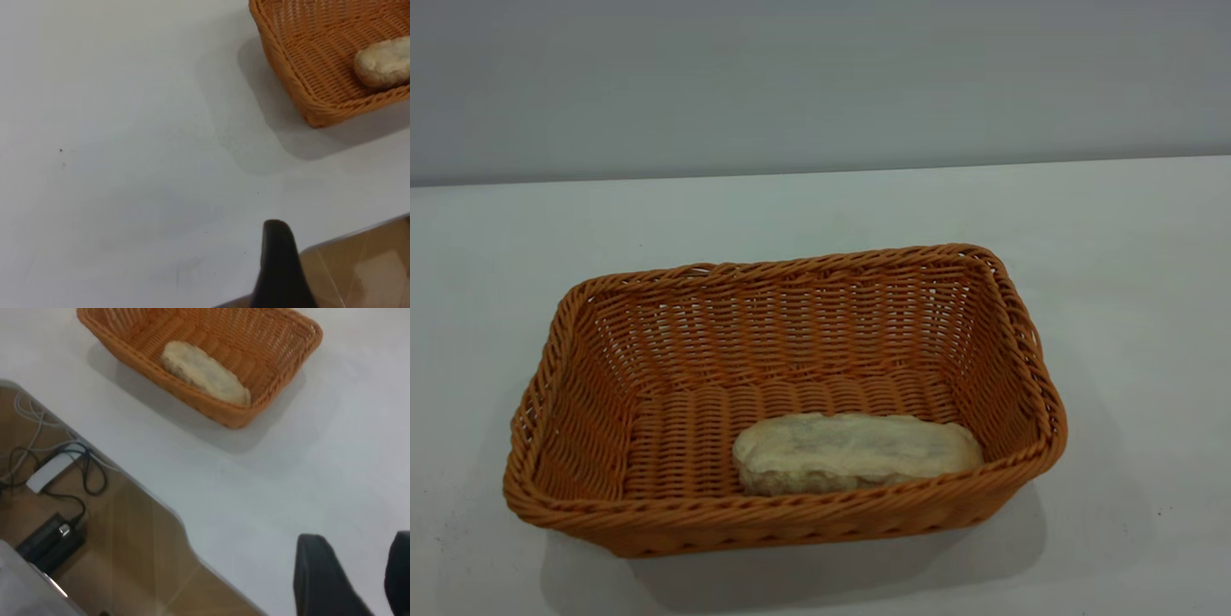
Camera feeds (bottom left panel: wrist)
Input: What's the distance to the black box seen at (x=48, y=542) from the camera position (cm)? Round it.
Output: Roughly 126 cm from the viewpoint.
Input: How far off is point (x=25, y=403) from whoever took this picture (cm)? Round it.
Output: Maybe 158 cm.
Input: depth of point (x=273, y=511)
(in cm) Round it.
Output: It's 49 cm away.
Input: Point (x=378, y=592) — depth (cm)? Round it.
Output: The depth is 46 cm.
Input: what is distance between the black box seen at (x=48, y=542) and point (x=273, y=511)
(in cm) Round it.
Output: About 98 cm, straight-line.
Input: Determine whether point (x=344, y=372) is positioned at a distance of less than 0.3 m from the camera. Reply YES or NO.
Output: NO.
